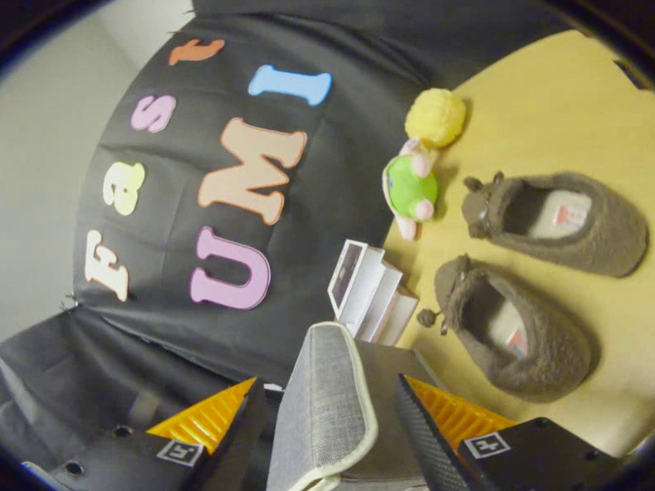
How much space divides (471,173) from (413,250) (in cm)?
23.1

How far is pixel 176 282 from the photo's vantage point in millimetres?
953

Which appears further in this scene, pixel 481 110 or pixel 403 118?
pixel 403 118

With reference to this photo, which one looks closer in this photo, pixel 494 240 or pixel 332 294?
pixel 494 240

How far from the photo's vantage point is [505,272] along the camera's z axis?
10.65 inches

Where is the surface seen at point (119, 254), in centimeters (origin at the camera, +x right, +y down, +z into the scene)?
(-90.3, 1.0, 93.0)

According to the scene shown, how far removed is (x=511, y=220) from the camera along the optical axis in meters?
0.217

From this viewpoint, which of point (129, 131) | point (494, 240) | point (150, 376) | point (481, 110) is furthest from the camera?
point (129, 131)

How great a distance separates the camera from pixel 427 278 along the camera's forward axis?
0.458m

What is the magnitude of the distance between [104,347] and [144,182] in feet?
2.657

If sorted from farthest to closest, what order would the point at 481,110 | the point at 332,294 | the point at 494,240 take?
the point at 332,294, the point at 481,110, the point at 494,240

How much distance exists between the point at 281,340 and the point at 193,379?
40.8cm

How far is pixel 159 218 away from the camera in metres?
0.911

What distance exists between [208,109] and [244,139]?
9.12 inches

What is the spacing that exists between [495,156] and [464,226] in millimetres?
146

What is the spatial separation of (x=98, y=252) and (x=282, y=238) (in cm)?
90.2

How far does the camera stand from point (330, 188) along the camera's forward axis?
906mm

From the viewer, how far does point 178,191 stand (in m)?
0.896

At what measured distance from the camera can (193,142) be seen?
868 millimetres

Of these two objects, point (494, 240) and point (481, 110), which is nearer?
point (494, 240)

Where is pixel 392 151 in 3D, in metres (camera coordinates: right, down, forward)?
(0.219, -0.379, 0.874)

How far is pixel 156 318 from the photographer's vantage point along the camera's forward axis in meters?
0.959

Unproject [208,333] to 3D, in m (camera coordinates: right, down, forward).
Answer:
(-0.487, 0.399, 0.976)
